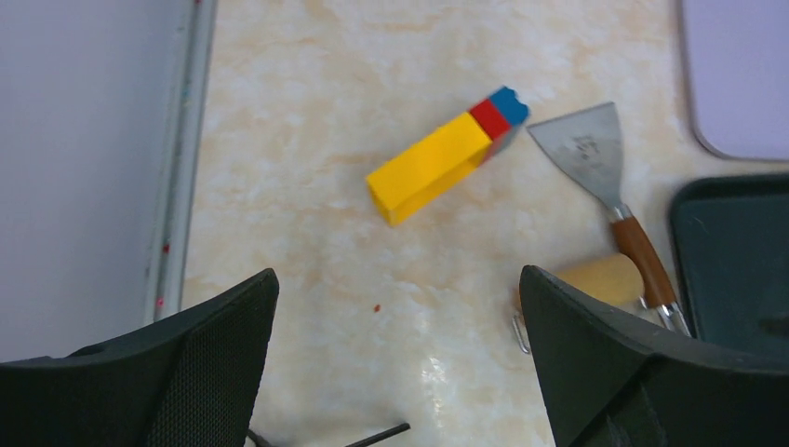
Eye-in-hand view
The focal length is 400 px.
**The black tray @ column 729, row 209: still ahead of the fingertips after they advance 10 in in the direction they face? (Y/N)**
N

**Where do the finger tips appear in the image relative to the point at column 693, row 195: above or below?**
below

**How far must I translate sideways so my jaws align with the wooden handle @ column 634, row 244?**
7.7 in right

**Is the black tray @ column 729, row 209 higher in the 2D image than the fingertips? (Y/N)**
Y

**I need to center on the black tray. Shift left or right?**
right

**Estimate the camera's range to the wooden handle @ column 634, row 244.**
approximately 13.2 in

